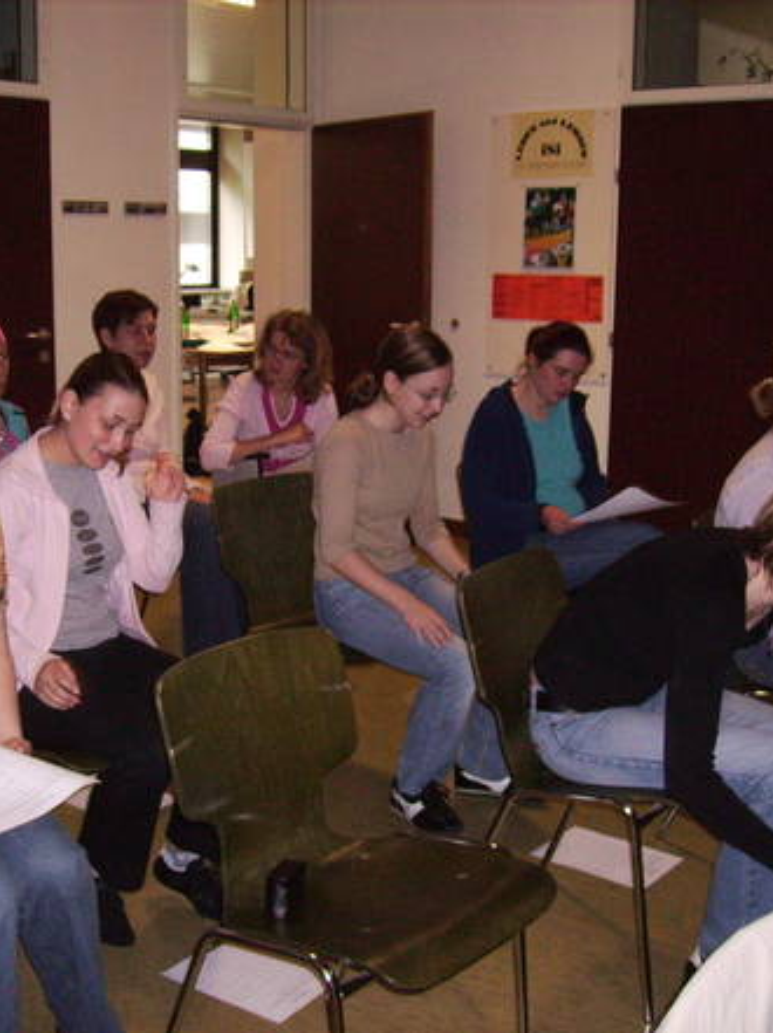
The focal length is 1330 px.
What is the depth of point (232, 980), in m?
2.75
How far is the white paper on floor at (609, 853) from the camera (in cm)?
334.4
